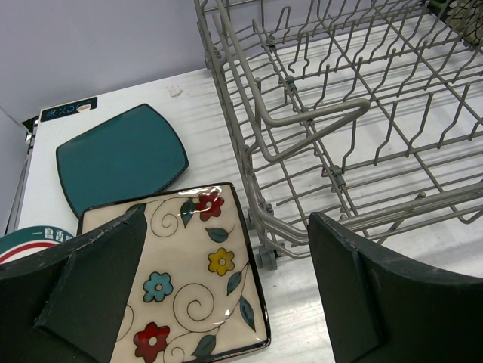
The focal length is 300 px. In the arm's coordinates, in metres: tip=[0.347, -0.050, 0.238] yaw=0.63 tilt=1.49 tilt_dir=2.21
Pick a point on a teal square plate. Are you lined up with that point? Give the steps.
Teal square plate: at (128, 158)
Spot straight below the gripper: (250, 309)
Offset right in the picture: about -0.183 m
Offset up in the picture: about 0.219 m
Picture right, in the arm's axes = (cos(yaw), sin(yaw)) = (cos(0.63), sin(0.63)) = (0.808, 0.589)
Picture up, in the arm's axes = (-sin(yaw), cos(yaw)) = (-0.589, 0.808)
Move = offset right * picture right + offset up * picture up = -0.183 * (0.808, 0.589) + 0.219 * (-0.589, 0.808) = (-0.277, 0.069) m
New position = tip + move = (0.347, -0.050) + (-0.277, 0.069) = (0.070, 0.019) m
Length of the move = sqrt((-0.277)^2 + 0.069^2) = 0.285 m
Lined up (within 0.02 m)? 0.285 >= 0.02, so no
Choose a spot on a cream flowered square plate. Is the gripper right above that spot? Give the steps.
Cream flowered square plate: at (195, 309)
Spot straight below the gripper: (250, 309)
Offset right in the picture: about -0.062 m
Offset up in the picture: about 0.001 m
Picture right, in the arm's axes = (cos(yaw), sin(yaw)) = (cos(0.63), sin(0.63)) = (0.808, 0.589)
Picture up, in the arm's axes = (-sin(yaw), cos(yaw)) = (-0.589, 0.808)
Move = offset right * picture right + offset up * picture up = -0.062 * (0.808, 0.589) + 0.001 * (-0.589, 0.808) = (-0.051, -0.036) m
New position = tip + move = (0.347, -0.050) + (-0.051, -0.036) = (0.296, -0.086) m
Length of the move = sqrt((-0.051)^2 + (-0.036)^2) = 0.062 m
Lined up (within 0.02 m)? 0.062 >= 0.02, so no
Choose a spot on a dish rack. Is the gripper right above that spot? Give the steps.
Dish rack: at (376, 105)
Spot straight below the gripper: (250, 309)
Offset right in the picture: about 0.205 m
Offset up in the picture: about 0.295 m
Picture right, in the arm's axes = (cos(yaw), sin(yaw)) = (cos(0.63), sin(0.63)) = (0.808, 0.589)
Picture up, in the arm's axes = (-sin(yaw), cos(yaw)) = (-0.589, 0.808)
Move = offset right * picture right + offset up * picture up = 0.205 * (0.808, 0.589) + 0.295 * (-0.589, 0.808) = (-0.008, 0.359) m
New position = tip + move = (0.347, -0.050) + (-0.008, 0.359) = (0.339, 0.309) m
Length of the move = sqrt((-0.008)^2 + 0.359^2) = 0.359 m
Lined up (within 0.02 m)? 0.359 >= 0.02, so no
